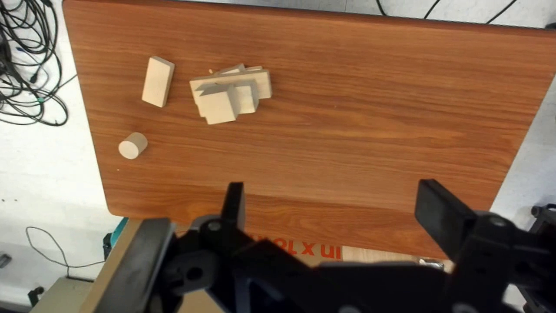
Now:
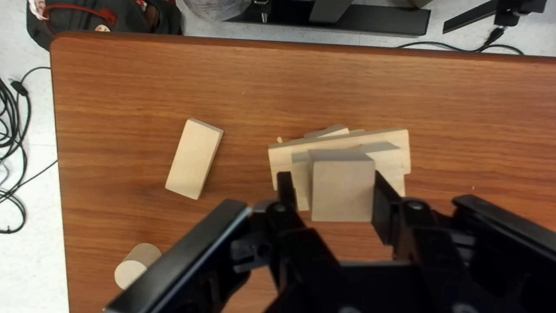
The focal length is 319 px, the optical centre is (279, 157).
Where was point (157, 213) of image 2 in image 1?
[141, 114]
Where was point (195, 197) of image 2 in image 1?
[161, 106]
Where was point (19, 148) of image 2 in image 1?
[53, 54]
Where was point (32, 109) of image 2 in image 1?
[58, 19]
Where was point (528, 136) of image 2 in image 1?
[371, 74]
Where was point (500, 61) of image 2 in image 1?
[351, 21]
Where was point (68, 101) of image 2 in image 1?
[78, 42]
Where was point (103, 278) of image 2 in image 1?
[113, 151]
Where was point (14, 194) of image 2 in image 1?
[55, 95]
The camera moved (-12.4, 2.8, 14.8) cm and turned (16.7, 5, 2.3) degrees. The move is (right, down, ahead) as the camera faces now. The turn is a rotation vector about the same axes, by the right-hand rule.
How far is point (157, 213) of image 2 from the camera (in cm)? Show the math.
Same point in image 1: (141, 114)
Lens distortion: small
Without the rotation = (141, 114) rotated by (-16.7, -5, -2.3) degrees = (106, 214)
Shift in x = 106 − 157 = -51 px
Pixels from centre = 106 − 279 = -173 px
Depth = (focal length × move right − pixels from centre × move ahead) ÷ shift = (319 × (-12.4) − (-173) × 14.8) ÷ (-51) = (-3955.6 − (-2560.4)) ÷ (-51) = -1395.2 ÷ (-51) = 27.4 cm
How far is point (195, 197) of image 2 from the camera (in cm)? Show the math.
Same point in image 1: (161, 106)
Lens distortion: small
Without the rotation = (161, 106) rotated by (-16.7, -5, -2.3) degrees = (128, 205)
Shift in x = 128 − 195 = -67 px
Pixels from centre = 128 − 279 = -151 px
Depth = (focal length × move right − pixels from centre × move ahead) ÷ shift = (319 × (-12.4) − (-151) × 14.8) ÷ (-67) = (-3955.6 − (-2234.8)) ÷ (-67) = -1720.8 ÷ (-67) = 25.7 cm
